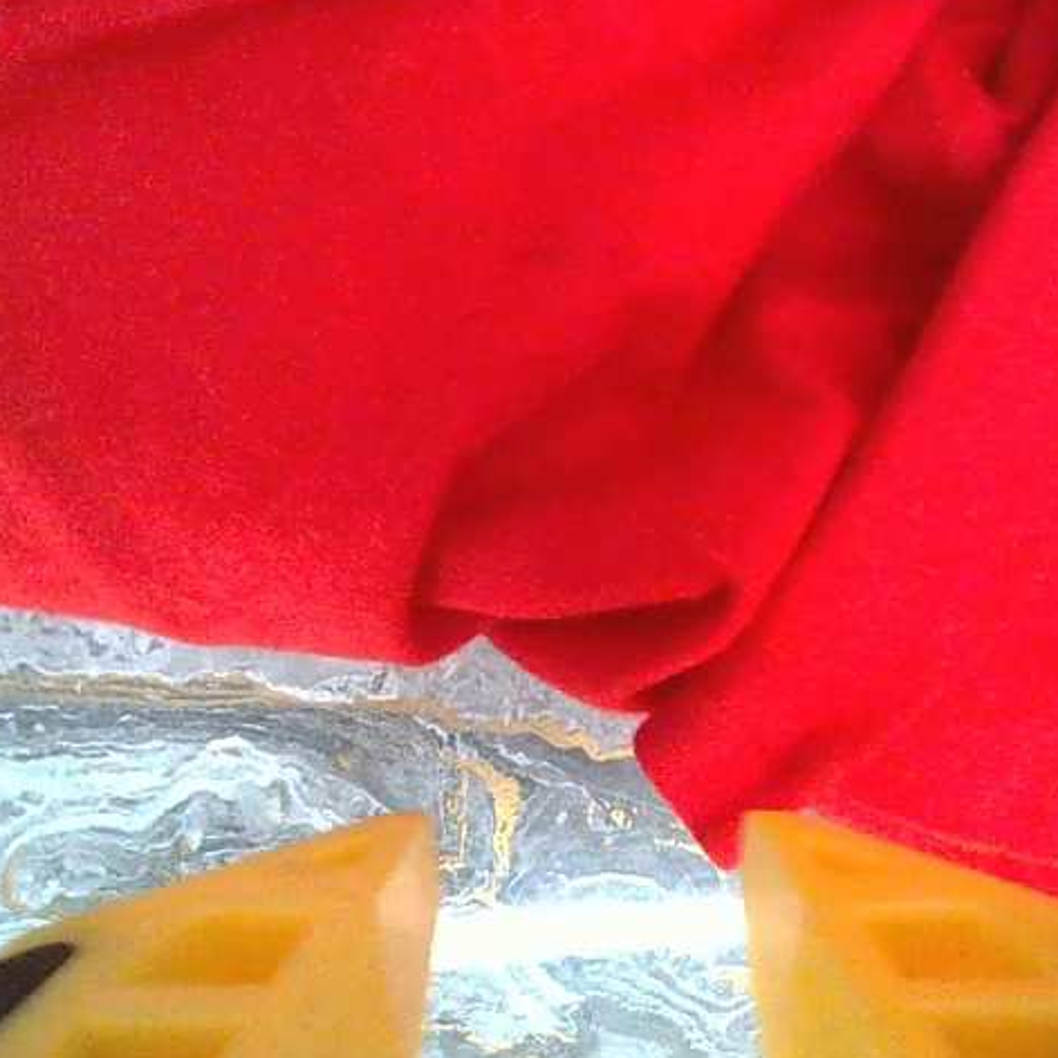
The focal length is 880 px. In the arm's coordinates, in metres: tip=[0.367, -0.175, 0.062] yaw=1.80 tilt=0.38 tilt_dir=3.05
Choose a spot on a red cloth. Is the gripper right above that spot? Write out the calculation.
Red cloth: pixel (776, 359)
Where the gripper would land: (553, 732)
Offset right in the image ≈ 0.028 m
Offset up in the image ≈ 0.055 m
Image right, in the arm's axes = (cos(yaw), sin(yaw)) = (cos(1.80), sin(1.80)) = (-0.227, 0.974)
Image up, in the arm's axes = (-sin(yaw), cos(yaw)) = (-0.974, -0.227)
Move = offset right * image right + offset up * image up = 0.028 * (-0.227, 0.974) + 0.055 * (-0.974, -0.227) = (-0.060, 0.015) m
Goal = tip + move = (0.367, -0.175) + (-0.060, 0.015) = (0.307, -0.160) m
Distance to move = sqrt((-0.060)^2 + 0.015^2) = 0.062 m
Lined up (within 0.02 m)? 0.062 >= 0.02, so no
